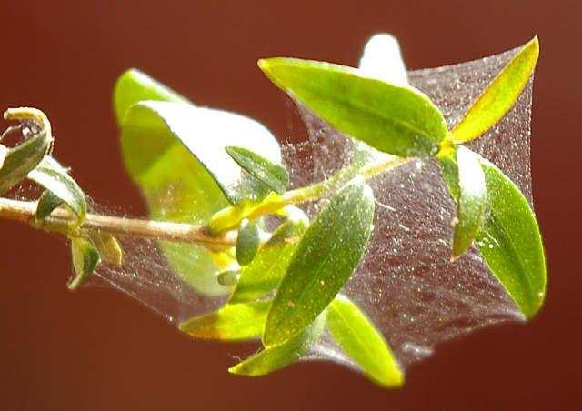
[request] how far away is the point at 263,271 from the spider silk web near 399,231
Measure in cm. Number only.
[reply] 1.1
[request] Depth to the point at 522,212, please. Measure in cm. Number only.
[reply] 8.1
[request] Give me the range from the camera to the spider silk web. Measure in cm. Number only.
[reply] 9.2
